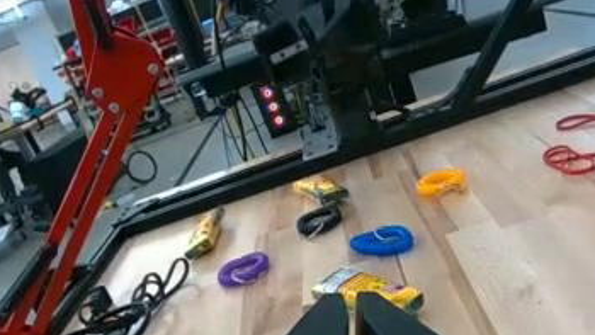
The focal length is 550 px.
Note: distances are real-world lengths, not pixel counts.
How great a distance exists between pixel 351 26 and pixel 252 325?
11.19 inches

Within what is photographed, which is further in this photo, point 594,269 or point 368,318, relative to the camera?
point 594,269

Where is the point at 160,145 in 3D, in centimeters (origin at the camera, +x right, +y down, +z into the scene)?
(-142.6, -22.3, 579.3)

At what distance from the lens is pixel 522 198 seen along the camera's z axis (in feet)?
1.603

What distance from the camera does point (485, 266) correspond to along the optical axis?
410 mm

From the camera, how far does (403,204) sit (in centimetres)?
56.2

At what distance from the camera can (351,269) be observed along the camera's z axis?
43.9 centimetres

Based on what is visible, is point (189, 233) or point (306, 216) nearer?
point (306, 216)

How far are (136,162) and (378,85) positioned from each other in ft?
16.211

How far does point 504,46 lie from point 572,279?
16.64 inches

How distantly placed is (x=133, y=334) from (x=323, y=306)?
453 millimetres

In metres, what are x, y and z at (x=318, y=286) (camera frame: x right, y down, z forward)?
(0.017, 0.096, 0.439)

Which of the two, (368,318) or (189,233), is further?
(189,233)

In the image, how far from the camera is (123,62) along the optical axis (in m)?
0.368

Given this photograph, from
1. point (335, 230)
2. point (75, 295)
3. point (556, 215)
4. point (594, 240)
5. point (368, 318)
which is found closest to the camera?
point (368, 318)

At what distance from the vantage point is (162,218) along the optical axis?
0.790m

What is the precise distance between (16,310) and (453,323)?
30.3cm

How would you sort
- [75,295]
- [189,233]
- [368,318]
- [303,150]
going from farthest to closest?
[303,150] → [189,233] → [75,295] → [368,318]

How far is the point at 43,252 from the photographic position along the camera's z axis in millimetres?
387

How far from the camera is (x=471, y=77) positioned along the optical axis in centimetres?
72.4

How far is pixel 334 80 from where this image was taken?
0.723 metres

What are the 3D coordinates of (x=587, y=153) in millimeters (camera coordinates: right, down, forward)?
(274, -13, 520)

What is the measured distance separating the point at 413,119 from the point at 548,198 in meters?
0.290
